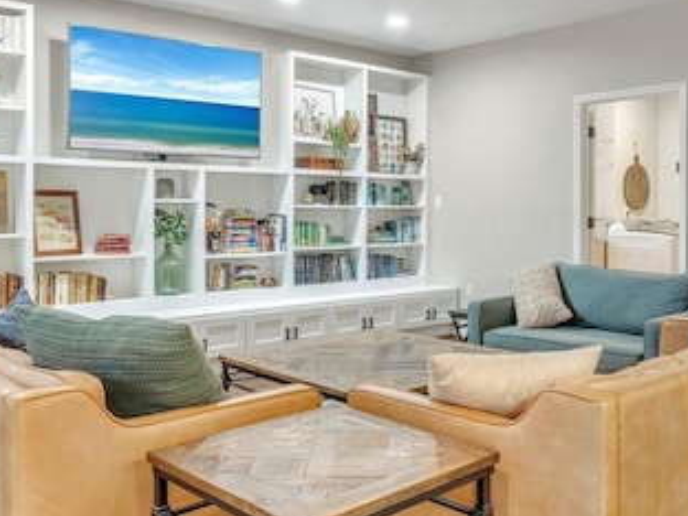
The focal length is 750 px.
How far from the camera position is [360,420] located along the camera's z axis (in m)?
2.02

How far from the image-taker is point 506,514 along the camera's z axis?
1.82 m

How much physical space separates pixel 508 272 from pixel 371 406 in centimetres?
432

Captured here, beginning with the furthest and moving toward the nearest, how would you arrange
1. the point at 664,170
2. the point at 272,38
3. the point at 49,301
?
1. the point at 664,170
2. the point at 272,38
3. the point at 49,301

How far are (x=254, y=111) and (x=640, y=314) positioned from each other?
126 inches

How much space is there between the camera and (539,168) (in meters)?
6.00

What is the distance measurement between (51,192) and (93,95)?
70cm

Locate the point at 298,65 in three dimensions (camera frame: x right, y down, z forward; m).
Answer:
(-0.36, -1.61, 6.24)

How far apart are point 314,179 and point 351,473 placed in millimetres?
4874

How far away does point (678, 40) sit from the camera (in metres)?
5.02

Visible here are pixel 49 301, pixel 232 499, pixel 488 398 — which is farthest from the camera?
pixel 49 301

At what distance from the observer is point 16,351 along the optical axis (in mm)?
2566

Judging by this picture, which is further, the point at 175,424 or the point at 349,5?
the point at 349,5

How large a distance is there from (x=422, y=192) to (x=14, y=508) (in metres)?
5.55

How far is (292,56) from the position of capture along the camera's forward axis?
231 inches

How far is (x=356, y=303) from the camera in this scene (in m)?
5.96

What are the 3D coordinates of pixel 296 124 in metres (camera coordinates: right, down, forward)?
(-0.38, -1.10, 6.15)

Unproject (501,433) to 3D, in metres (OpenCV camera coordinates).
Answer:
(0.39, 0.42, 1.82)

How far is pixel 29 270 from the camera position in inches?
188

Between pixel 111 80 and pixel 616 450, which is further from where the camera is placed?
pixel 111 80

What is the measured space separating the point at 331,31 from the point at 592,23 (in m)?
2.07

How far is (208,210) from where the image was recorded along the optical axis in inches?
225

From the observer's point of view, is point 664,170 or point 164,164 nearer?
point 164,164
